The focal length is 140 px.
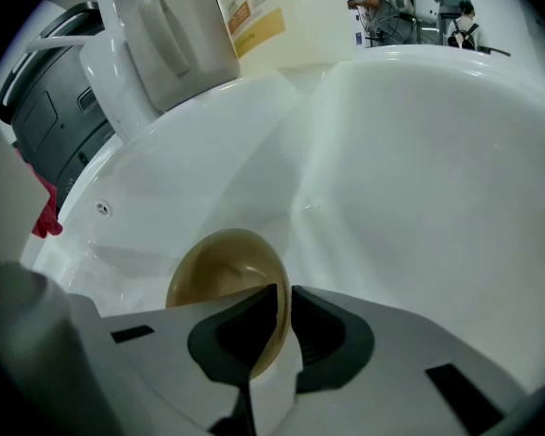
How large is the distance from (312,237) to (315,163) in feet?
0.234

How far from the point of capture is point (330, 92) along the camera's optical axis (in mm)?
75

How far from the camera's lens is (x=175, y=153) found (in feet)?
0.326

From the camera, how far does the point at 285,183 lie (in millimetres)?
123

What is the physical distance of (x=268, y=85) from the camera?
0.254 ft

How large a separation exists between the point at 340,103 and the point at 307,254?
136mm

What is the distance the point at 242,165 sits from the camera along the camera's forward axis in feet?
0.367

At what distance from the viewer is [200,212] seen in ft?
0.429

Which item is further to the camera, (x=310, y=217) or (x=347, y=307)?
(x=310, y=217)

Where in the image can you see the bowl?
(219, 270)

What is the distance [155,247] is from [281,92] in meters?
0.193

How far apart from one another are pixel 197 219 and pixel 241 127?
0.308 feet

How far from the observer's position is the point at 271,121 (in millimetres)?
93

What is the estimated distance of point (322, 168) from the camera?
11.4cm

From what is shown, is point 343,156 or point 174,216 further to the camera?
point 174,216

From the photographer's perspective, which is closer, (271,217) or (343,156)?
(343,156)

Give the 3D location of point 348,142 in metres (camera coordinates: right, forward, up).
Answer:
(0.058, 0.094, 0.059)

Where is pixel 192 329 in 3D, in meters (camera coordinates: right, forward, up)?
(-0.034, 0.047, -0.046)
